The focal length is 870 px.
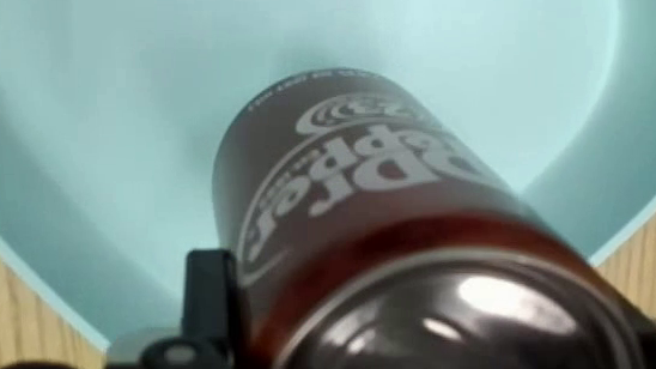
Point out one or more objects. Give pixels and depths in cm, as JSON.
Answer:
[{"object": "can", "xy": [368, 164], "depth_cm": 15.6}]

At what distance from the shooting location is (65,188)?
0.754 feet

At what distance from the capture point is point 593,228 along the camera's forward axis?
0.248 metres

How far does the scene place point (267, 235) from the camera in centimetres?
15.3

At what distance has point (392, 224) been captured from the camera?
0.134m

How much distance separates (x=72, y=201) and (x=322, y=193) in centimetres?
10.4

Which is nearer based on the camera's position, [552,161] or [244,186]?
[244,186]

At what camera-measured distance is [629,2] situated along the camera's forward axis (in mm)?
249

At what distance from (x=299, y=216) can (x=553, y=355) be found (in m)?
0.046

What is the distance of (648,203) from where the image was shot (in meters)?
0.242

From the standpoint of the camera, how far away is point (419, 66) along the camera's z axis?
0.245 m

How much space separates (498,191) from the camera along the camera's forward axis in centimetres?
15.0

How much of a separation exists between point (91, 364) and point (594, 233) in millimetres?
146

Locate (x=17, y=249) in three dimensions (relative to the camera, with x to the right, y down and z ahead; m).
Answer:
(-0.076, 0.016, 0.206)

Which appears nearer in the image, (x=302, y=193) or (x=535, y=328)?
(x=535, y=328)

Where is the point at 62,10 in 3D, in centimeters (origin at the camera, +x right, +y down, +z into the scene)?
(-6.8, -4.5, 21.8)
